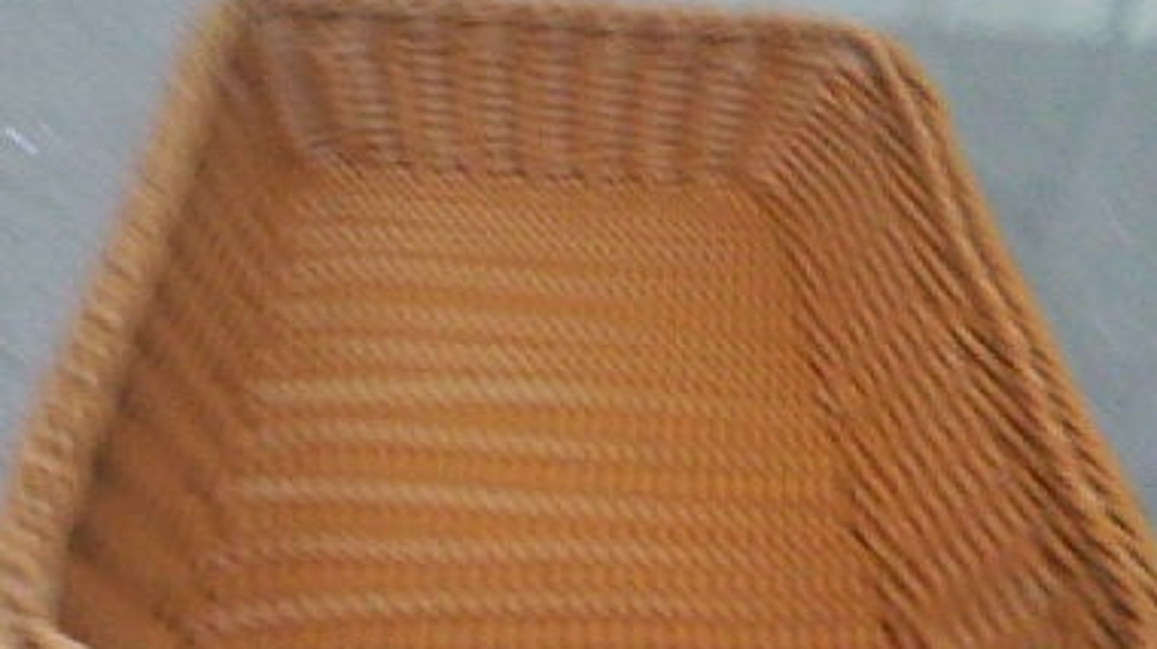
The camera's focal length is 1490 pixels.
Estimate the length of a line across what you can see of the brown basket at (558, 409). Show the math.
Real size: about 24.3 cm
Opposite edges: (45, 394), (1080, 400)
Apparent size = sqrt((1080 - 45)^2 + (400 - 394)^2) = 1035 px
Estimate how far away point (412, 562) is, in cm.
37.9
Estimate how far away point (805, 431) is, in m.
0.438
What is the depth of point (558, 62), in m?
0.520
